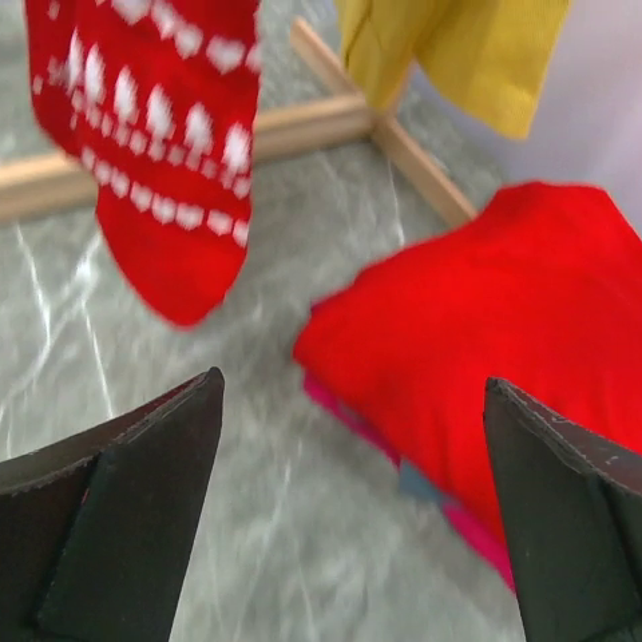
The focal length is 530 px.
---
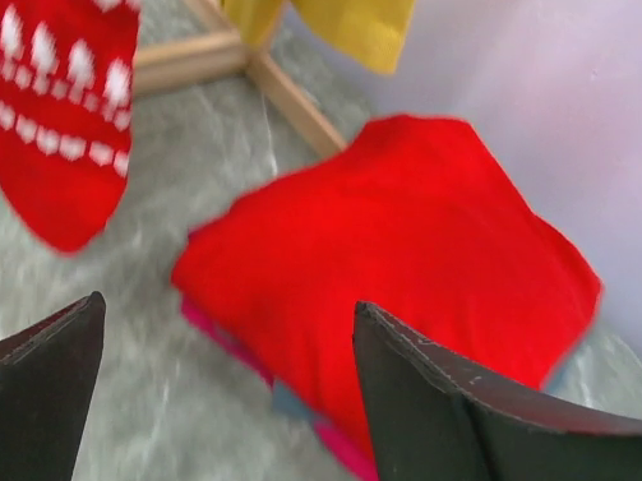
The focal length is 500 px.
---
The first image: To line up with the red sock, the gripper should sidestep left.
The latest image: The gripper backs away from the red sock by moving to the right.
